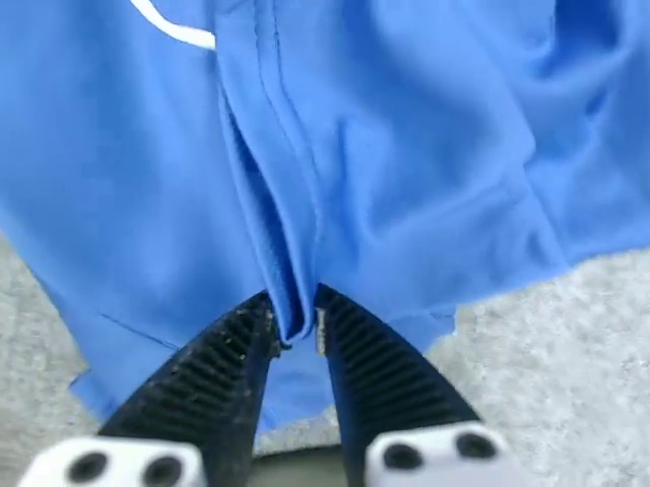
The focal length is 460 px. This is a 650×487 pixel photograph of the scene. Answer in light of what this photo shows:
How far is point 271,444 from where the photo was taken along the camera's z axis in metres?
0.215

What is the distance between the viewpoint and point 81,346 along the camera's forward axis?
170 mm

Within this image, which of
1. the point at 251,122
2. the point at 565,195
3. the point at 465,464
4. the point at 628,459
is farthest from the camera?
the point at 628,459

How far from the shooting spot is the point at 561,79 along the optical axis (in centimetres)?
14.0

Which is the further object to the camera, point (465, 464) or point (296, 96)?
point (296, 96)

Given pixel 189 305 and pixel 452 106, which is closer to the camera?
pixel 452 106

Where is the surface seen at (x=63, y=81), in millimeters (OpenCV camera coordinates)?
(-73, -44, 132)

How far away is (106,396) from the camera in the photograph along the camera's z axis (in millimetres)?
185

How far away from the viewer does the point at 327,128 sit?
143 millimetres

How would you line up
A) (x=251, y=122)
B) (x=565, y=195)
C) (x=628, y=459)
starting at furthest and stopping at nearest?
1. (x=628, y=459)
2. (x=565, y=195)
3. (x=251, y=122)

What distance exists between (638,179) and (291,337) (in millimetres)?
125

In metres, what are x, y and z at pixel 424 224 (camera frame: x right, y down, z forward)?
(0.034, -0.004, 0.151)

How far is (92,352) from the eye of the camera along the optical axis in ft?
0.554

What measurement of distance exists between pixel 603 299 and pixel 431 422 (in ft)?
0.479

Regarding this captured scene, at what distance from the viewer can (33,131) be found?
13.7 centimetres

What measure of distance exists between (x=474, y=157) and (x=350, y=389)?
0.083 meters

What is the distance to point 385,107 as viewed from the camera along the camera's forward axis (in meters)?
0.141

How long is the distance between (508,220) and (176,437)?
123mm

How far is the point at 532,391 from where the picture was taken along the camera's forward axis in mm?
215

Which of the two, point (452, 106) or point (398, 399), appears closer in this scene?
point (398, 399)

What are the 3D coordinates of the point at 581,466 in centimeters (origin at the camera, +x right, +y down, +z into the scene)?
(13.9, 12.1, 24.4)

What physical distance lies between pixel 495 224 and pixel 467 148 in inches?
1.19

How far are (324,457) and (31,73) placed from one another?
0.188m
